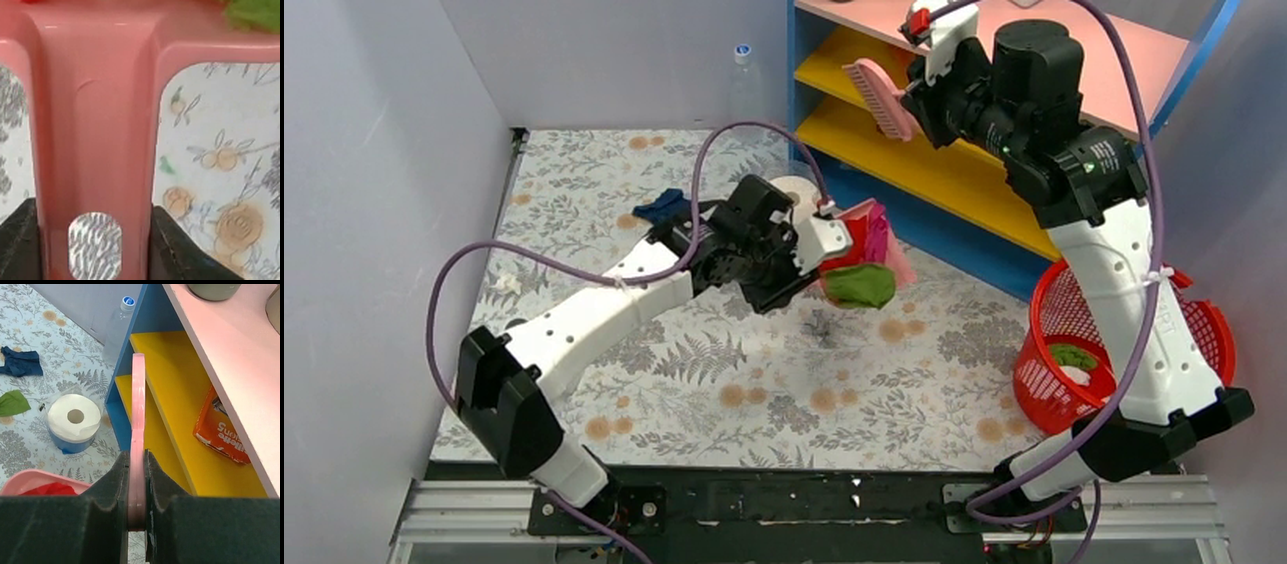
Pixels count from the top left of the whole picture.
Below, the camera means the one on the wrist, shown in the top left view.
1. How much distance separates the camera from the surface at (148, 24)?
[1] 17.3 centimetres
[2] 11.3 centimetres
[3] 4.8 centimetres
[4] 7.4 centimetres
2
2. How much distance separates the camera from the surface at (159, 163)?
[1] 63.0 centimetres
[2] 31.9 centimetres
2
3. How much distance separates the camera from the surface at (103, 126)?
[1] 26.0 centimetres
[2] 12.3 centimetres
2
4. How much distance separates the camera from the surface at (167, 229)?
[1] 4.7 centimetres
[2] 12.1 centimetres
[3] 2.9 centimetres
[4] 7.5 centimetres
2
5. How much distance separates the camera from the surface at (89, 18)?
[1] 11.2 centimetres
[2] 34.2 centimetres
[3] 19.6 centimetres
1
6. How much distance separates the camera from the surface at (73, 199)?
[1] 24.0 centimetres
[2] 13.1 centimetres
2
